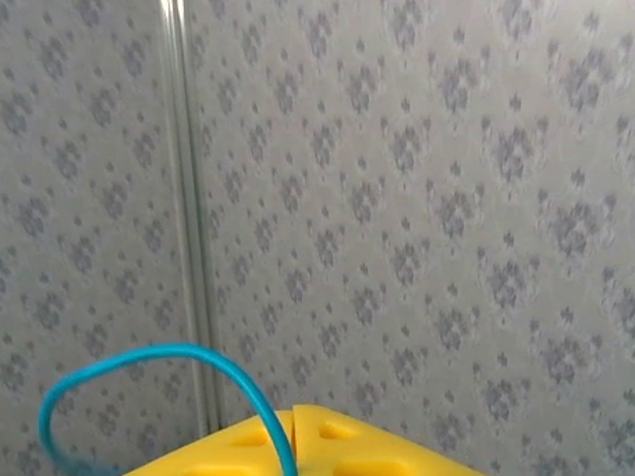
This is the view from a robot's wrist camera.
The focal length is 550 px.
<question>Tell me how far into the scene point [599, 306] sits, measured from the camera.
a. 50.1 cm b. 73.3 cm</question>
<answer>a. 50.1 cm</answer>
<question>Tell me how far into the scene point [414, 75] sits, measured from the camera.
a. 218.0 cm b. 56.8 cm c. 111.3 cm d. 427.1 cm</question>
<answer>b. 56.8 cm</answer>
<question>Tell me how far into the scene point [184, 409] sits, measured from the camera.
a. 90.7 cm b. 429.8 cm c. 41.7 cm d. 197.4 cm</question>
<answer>a. 90.7 cm</answer>
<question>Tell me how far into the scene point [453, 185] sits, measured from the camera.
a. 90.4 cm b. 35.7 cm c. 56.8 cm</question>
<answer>c. 56.8 cm</answer>
